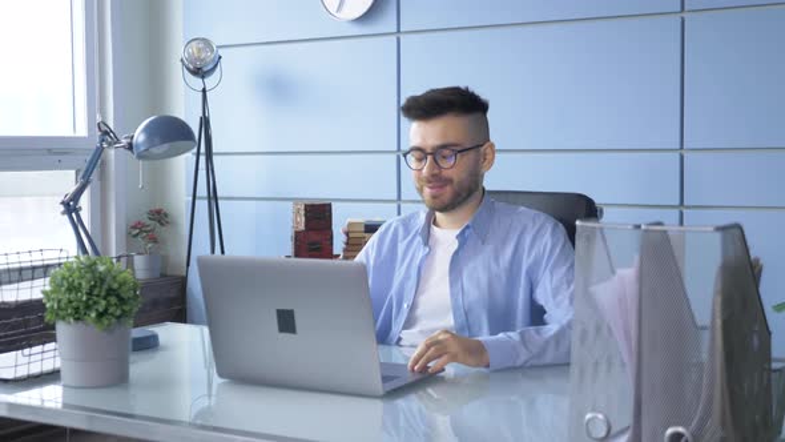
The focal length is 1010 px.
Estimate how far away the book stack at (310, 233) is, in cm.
440.2
